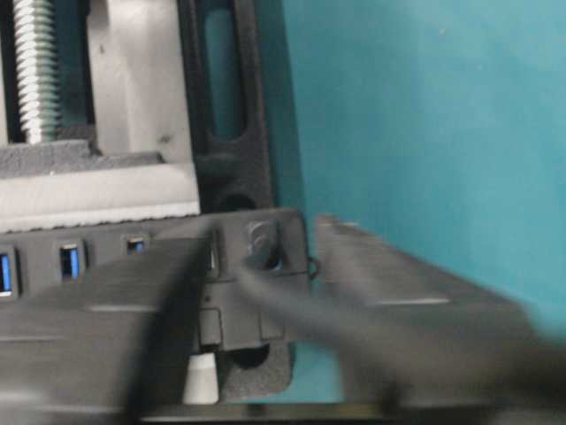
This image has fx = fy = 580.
the point at x=171, y=212 range from camera - 18.7 cm
the point at x=207, y=163 ↔ the point at x=171, y=204 distance - 4.7 cm
measured distance the point at x=212, y=47 to the point at x=416, y=192 - 10.9 cm
the point at x=168, y=206 to the point at x=266, y=87 dist - 8.4 cm
camera depth of the point at x=416, y=192 - 25.4 cm
the point at x=212, y=47 camera range - 24.8 cm
